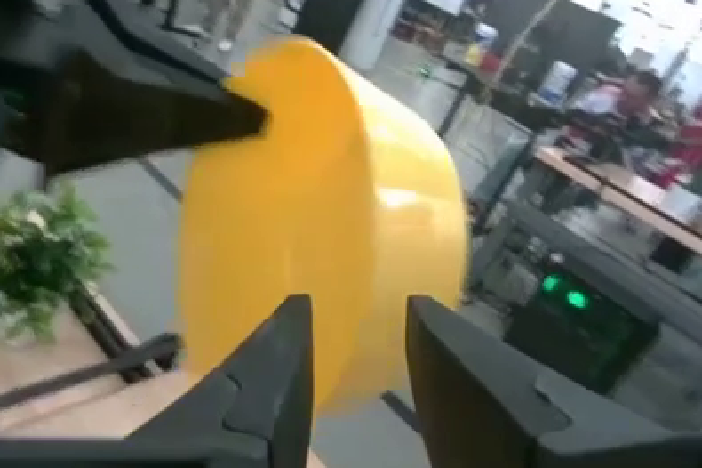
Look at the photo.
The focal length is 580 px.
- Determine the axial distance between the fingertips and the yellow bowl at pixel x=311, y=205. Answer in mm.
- Roughly 97 mm.
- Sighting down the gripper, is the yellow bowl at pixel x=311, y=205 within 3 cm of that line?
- Yes.
